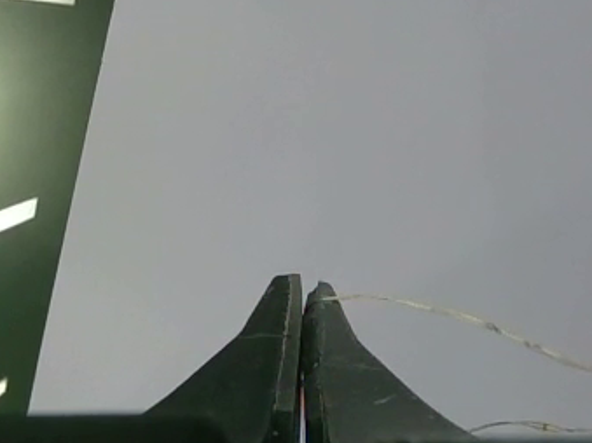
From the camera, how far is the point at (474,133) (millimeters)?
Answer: Approximately 607 millimeters.
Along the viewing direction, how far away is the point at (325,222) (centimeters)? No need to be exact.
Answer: Around 66 centimeters.
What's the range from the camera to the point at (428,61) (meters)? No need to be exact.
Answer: Close to 0.60 meters.
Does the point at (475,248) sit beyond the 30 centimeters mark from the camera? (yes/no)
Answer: yes
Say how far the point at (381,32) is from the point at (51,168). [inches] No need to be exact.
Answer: My estimate is 96 inches.
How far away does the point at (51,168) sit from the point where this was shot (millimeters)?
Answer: It's 2789 millimeters away.
